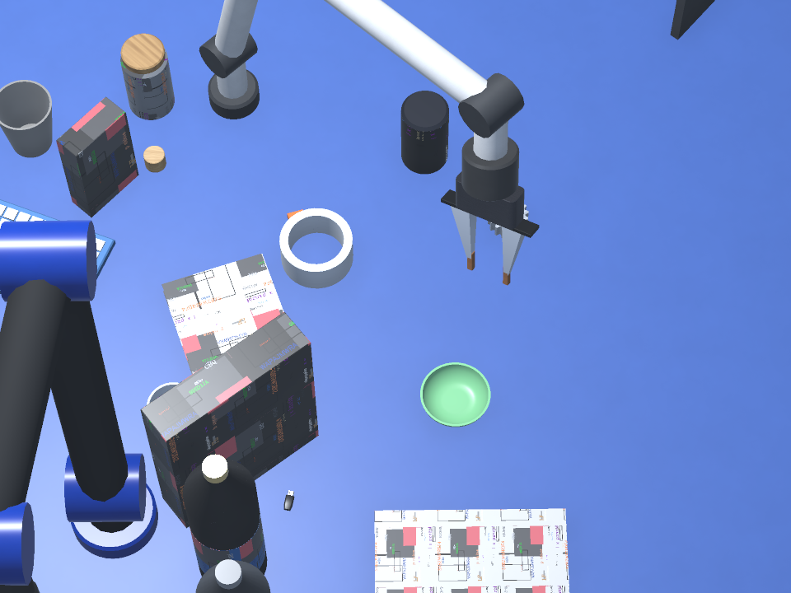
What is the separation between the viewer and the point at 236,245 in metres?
3.07

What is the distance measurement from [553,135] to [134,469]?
31.91 inches

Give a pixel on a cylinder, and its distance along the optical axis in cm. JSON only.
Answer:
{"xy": [154, 159], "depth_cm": 311.0}

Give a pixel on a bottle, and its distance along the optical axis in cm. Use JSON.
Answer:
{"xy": [224, 514], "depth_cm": 262.1}

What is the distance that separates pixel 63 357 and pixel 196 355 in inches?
20.81

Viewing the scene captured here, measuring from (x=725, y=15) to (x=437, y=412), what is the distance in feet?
2.53

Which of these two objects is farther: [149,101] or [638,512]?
[149,101]

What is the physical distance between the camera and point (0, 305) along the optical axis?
9.947 ft

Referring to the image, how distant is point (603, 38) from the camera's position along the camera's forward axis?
323.3 centimetres

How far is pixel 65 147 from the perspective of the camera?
2.96m

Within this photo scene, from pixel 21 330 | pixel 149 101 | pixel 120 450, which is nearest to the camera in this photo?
pixel 21 330

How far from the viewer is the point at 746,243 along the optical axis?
3.07 meters

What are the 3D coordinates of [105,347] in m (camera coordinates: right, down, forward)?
(-0.393, 0.069, 3.002)

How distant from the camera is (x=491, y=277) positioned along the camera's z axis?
3049 millimetres

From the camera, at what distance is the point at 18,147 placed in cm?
311.5

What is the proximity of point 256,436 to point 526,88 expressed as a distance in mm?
715

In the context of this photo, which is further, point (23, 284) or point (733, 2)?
point (733, 2)

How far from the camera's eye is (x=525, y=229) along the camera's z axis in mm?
2802

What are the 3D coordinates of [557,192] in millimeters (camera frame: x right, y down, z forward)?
(227, -146, 3112)
